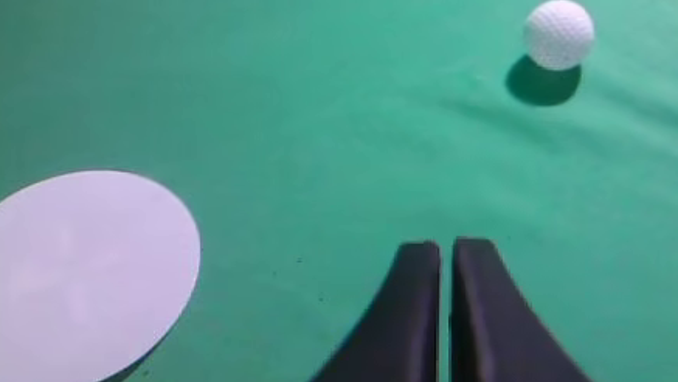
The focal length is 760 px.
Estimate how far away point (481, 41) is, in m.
0.468
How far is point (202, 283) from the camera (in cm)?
37.1
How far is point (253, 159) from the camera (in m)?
0.419
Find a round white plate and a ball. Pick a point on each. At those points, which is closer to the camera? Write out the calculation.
Round white plate: at (75, 272), depth ≈ 37.2 cm
Ball: at (557, 27), depth ≈ 42.0 cm
Depths: 37.2 < 42.0
Answer: round white plate
